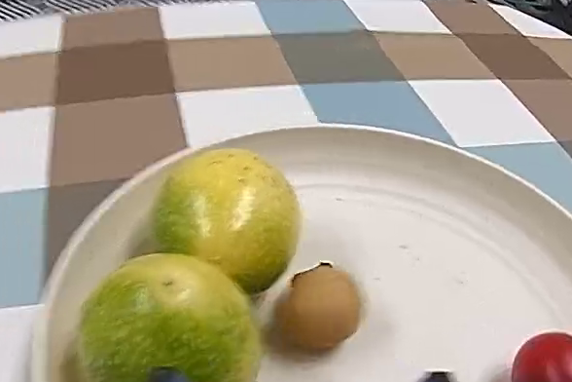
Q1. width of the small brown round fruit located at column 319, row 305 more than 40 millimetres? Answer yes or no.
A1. No

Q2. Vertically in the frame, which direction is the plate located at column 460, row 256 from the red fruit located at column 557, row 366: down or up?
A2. Up

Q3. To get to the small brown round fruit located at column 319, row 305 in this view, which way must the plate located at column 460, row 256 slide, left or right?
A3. Left

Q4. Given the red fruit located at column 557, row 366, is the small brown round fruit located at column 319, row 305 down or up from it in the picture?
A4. Up

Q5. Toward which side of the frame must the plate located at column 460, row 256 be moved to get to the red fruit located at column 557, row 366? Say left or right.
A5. Right

